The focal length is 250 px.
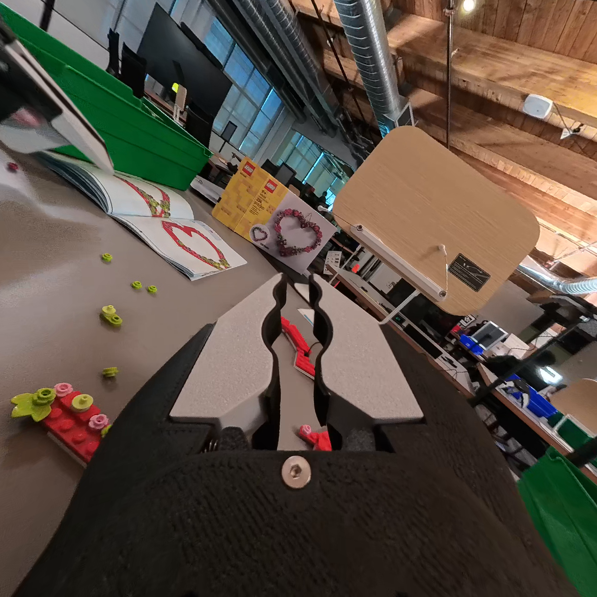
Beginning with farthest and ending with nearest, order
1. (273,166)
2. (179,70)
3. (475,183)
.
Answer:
(273,166) > (179,70) > (475,183)

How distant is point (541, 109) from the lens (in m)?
2.542

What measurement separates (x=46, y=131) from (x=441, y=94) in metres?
5.424

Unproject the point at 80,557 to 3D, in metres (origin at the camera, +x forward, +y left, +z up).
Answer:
(0.040, 0.035, -0.041)

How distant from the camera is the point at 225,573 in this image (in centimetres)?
3.9

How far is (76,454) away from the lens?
0.369 ft

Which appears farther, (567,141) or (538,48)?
(567,141)

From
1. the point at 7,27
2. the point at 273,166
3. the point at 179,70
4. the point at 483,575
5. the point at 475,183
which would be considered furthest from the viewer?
the point at 273,166

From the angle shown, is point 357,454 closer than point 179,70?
Yes

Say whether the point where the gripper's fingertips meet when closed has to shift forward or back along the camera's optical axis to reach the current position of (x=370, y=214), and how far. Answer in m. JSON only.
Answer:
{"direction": "forward", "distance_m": 0.323}

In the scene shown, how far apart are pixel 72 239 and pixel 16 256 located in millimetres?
52

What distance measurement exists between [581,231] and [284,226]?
19.175 ft

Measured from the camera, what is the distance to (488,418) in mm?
2392

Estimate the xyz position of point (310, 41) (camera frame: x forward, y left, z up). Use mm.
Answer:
(4881, -233, 5008)

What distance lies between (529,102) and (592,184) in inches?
61.70

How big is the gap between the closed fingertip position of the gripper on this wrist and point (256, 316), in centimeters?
6.0

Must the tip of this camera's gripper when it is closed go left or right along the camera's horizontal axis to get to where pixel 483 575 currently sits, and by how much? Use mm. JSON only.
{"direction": "right", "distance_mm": 29}

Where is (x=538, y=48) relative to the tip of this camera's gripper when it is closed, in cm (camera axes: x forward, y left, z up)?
(237.7, -242.7, 251.0)

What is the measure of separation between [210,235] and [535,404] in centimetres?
204.0

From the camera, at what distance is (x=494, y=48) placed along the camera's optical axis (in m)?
2.724

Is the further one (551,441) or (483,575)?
(551,441)

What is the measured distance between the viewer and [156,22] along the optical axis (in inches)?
162.11

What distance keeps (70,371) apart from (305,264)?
19.91 inches

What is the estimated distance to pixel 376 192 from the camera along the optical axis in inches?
18.79

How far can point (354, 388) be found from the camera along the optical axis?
0.234 ft

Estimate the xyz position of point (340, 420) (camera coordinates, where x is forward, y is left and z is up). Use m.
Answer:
(0.071, -0.012, -0.035)

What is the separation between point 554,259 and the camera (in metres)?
4.965
